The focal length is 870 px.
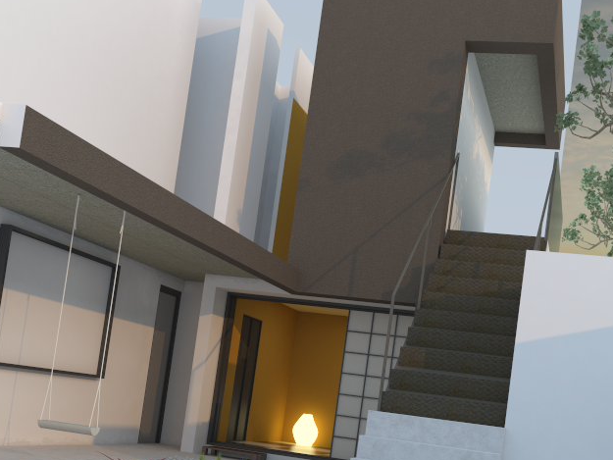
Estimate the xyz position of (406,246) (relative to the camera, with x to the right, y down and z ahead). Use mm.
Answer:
(1126, 184, 9786)

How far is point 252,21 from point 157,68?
4.57ft

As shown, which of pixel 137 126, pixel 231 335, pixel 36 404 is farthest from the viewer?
pixel 231 335

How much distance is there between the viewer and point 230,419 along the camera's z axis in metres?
11.4

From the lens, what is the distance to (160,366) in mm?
11323

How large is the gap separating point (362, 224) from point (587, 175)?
22.1ft

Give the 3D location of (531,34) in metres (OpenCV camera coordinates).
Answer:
(2.51, -2.15, 9.92)

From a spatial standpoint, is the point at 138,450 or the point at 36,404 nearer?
the point at 36,404

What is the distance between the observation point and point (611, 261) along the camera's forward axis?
701 cm

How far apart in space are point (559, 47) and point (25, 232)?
659cm

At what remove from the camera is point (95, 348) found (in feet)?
32.0

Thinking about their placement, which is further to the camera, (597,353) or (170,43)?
(170,43)

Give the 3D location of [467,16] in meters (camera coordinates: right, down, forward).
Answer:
(1.84, -2.40, 10.19)

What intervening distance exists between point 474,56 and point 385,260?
2.88 meters

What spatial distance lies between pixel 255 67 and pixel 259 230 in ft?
11.0

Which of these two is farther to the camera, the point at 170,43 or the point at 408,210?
the point at 170,43

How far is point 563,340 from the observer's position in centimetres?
698

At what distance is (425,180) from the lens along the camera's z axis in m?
9.89

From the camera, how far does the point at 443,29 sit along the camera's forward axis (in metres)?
10.2

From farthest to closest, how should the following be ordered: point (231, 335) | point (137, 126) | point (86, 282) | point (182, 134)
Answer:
point (182, 134)
point (231, 335)
point (137, 126)
point (86, 282)

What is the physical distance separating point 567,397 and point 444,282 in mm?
2459

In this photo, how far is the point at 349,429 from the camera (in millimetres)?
10282

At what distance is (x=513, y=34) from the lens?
998cm
